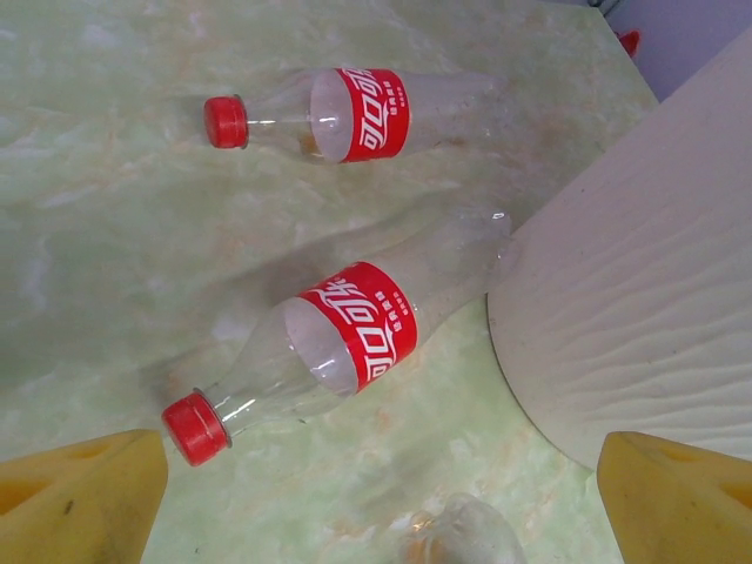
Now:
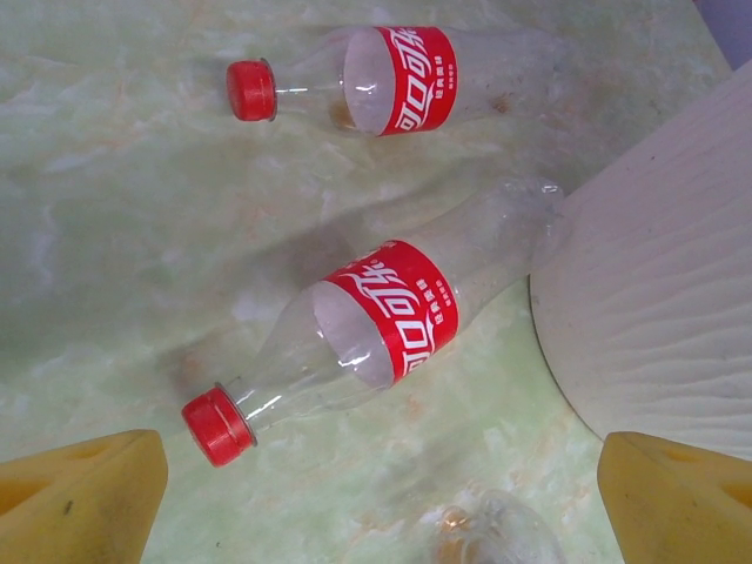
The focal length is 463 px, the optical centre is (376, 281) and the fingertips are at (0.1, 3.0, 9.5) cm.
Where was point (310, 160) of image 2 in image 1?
[285, 196]
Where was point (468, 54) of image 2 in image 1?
[417, 93]
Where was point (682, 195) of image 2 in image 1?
[606, 220]
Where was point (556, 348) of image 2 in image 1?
[512, 364]
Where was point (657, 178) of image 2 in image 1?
[587, 206]
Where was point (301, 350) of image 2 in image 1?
[273, 360]
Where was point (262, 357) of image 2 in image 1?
[238, 366]
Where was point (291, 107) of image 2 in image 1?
[262, 137]
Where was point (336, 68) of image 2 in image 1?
[302, 104]
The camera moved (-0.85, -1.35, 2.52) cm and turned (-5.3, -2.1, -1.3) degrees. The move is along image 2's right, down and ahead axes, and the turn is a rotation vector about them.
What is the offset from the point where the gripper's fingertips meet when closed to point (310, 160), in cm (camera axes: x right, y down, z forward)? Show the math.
In image 1: (285, 196)
Lens distortion: small
With the camera's turn undone = (285, 196) rotated by (5.3, 2.1, 1.3) degrees = (303, 150)
Disparity in y = 150 - 160 = -10 px
Pixels from centre = 150 - 281 = -131 px
Depth = (focal length × move down - pixels from centre × move ahead) / disparity = (463 × (-1.35) - (-131) × 2.52) / (-10) = (-625.05 - (-330.12)) / (-10) = -294.93 / (-10) = 29.5 cm
Right of the camera = (x - centre x) × depth / focal length = (310 - 376) × 29.5 / 463 = -4.2 cm
Down from the camera = (y - centre y) × depth / focal length = (160 - 281) × 29.5 / 463 = -7.7 cm
From the fingertips = (right, down, depth) - fingertips = (-4.2, -7.7, 29.5) - (0.1, 3.0, 9.5) = (-4.3, -10.7, 20.0) cm
Between the fingers? no
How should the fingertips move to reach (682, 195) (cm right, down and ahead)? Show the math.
In image 1: (606, 220)
Lens distortion: small
With the camera's turn undone = (606, 220) rotated by (5.3, 2.1, 1.3) degrees = (633, 180)
Disparity in x = 633 - 682 = -49 px
Pixels from centre = 633 - 376 = 257 px
Depth = (focal length × move right - pixels from centre × move ahead) / disparity = (463 × (-0.85) - 257 × 2.52) / (-49) = (-393.55 - 647.64) / (-49) = -1041.19 / (-49) = 21.2 cm
Right of the camera ≈ 14.2 cm
Down from the camera ≈ -4.0 cm
From the fingertips = (right, down, depth) - fingertips = (14.2, -4.0, 21.2) - (0.1, 3.0, 9.5) = (14.1, -7.0, 11.7) cm
Between the fingers? no
